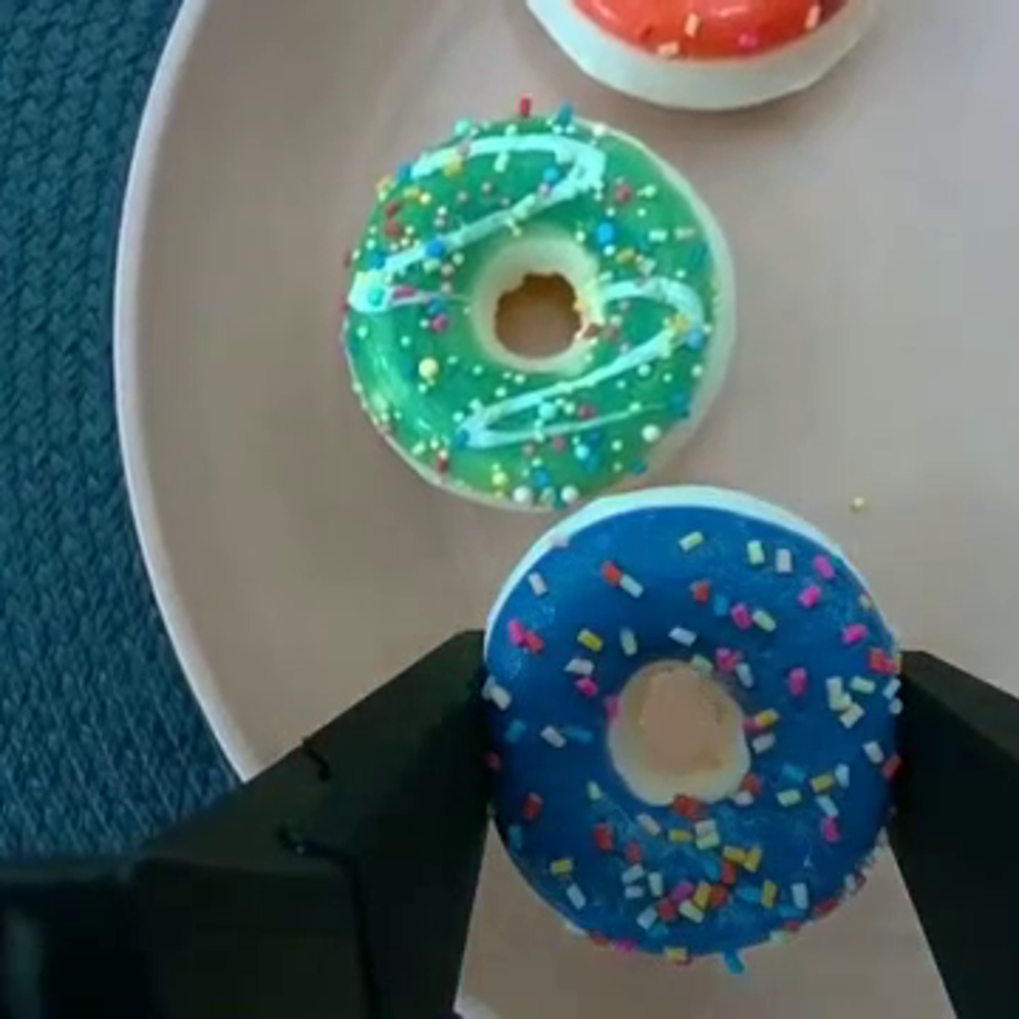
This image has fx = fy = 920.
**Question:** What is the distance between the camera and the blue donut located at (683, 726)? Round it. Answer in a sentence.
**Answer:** The blue donut located at (683, 726) is at a depth of 9 cm.

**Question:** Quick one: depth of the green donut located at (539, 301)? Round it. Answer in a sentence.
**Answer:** Measured from the camera, the green donut located at (539, 301) is 12 cm away.

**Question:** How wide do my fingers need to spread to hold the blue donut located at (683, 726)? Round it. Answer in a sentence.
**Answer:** The physical width of the blue donut located at (683, 726) comes out to 4 cm.

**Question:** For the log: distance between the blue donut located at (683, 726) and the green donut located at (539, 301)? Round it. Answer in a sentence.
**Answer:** Taking depth into account, the blue donut located at (683, 726) and the green donut located at (539, 301) are 6 cm apart.

